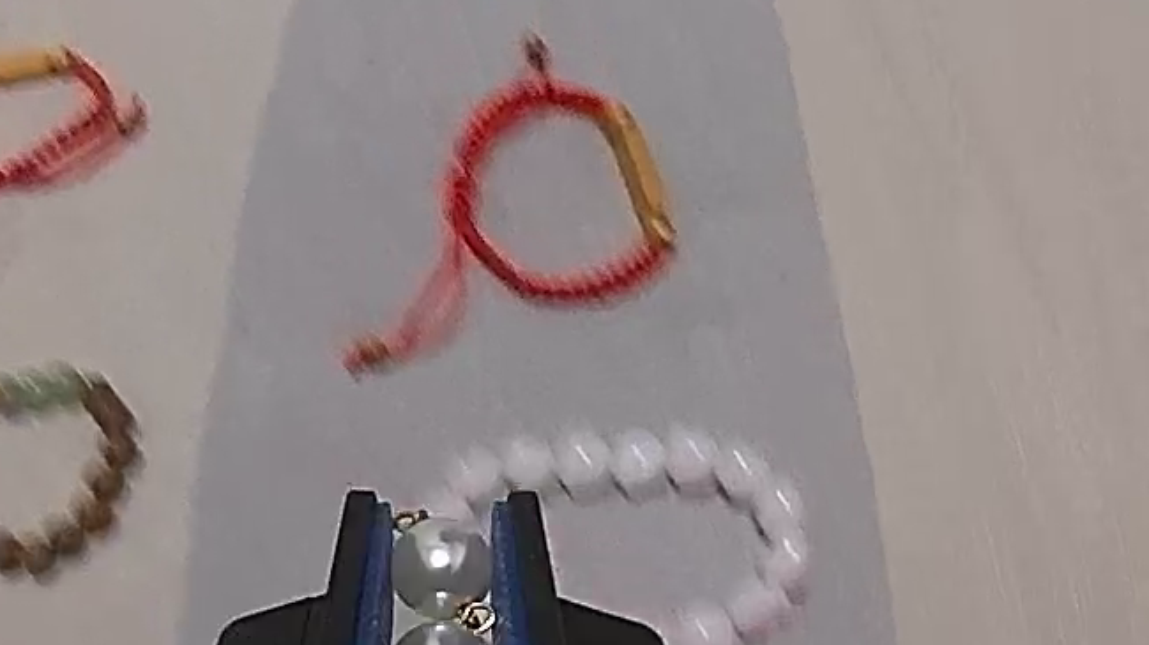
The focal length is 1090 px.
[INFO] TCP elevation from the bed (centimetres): 8.4
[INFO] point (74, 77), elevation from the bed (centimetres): 0.0
